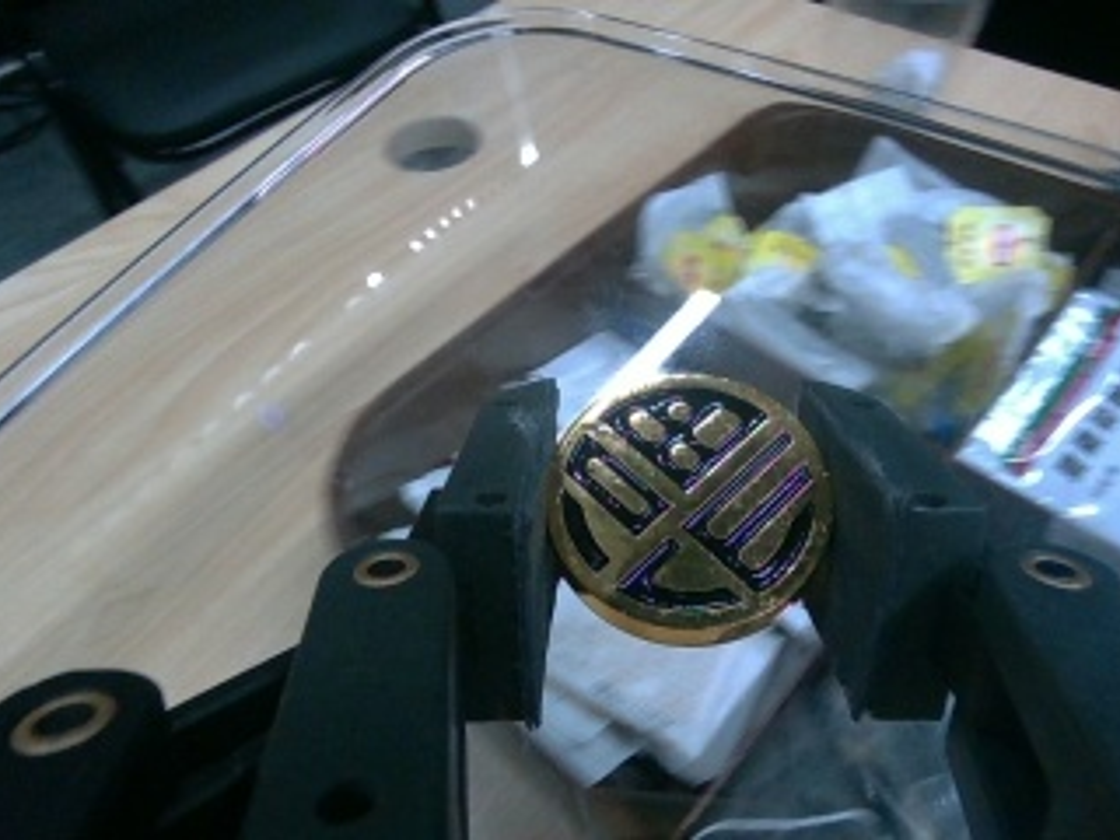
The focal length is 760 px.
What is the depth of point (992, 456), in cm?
20.6
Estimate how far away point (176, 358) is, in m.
0.307
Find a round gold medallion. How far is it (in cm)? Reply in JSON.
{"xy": [691, 495], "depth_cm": 9.1}
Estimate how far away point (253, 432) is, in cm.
28.2
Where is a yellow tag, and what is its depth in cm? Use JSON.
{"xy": [995, 236], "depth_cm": 27.1}
